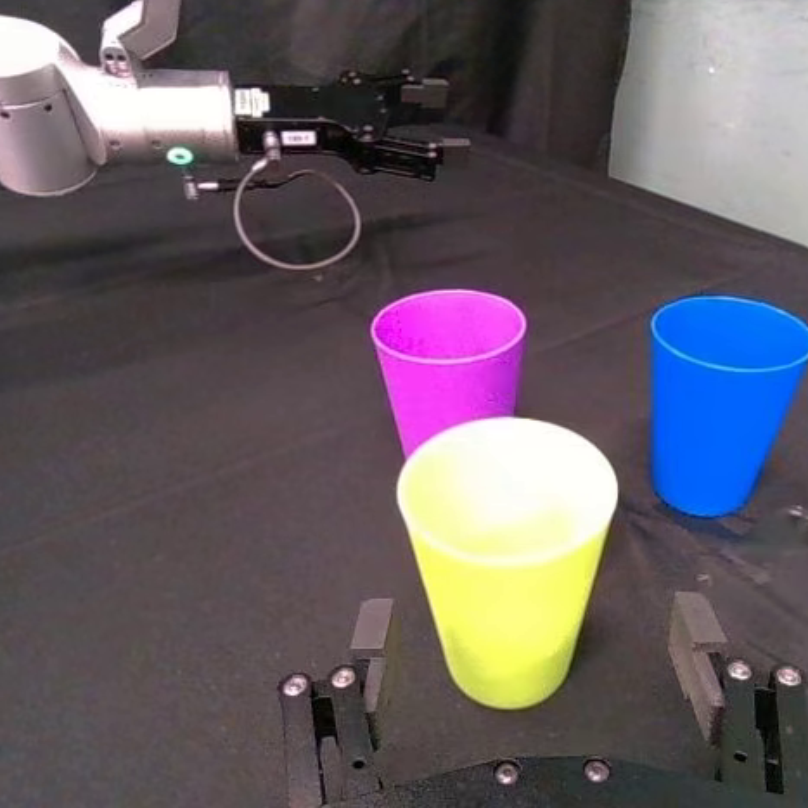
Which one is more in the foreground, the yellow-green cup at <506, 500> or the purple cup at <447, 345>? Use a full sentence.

Between the yellow-green cup at <506, 500> and the purple cup at <447, 345>, the lens is nearest to the yellow-green cup.

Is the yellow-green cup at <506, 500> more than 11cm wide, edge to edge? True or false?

False

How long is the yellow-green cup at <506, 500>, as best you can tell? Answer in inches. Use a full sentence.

The true length of the yellow-green cup at <506, 500>, not its pixel size, is 3.6in.

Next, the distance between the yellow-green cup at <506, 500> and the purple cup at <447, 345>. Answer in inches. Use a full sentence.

The straight-line distance between the yellow-green cup at <506, 500> and the purple cup at <447, 345> is 4.5in.

